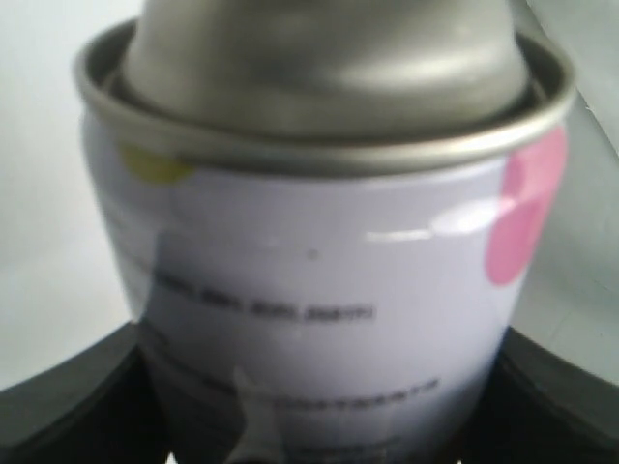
Q: Report the depth value at the point at (x=130, y=426). Use a full sentence.
A: The image puts the point at (x=130, y=426) at a depth of 84 mm.
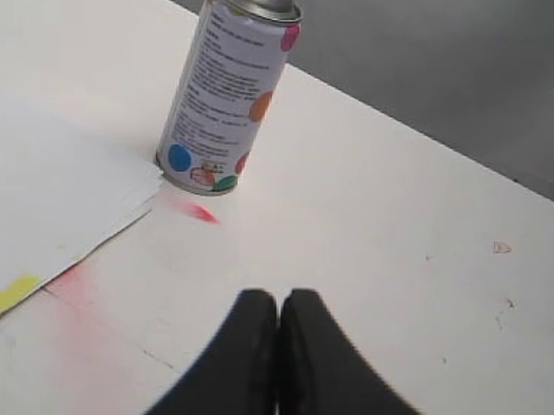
Q: Report the depth value at the point at (x=478, y=226). Use a full sentence.
A: The image puts the point at (x=478, y=226) at a depth of 578 mm.
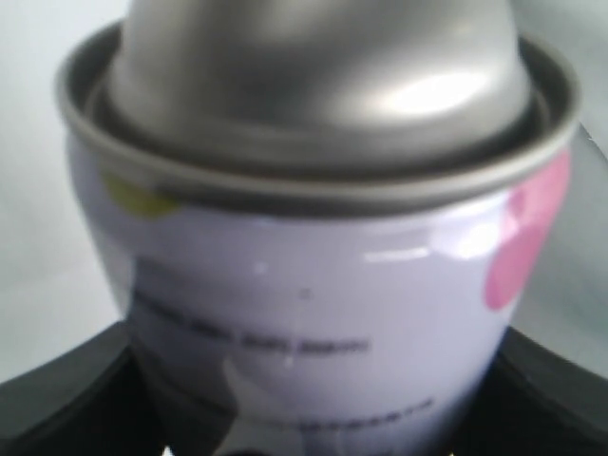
Q: Report the depth value at the point at (x=53, y=268). Use a full sentence.
A: The image puts the point at (x=53, y=268) at a depth of 198 mm.
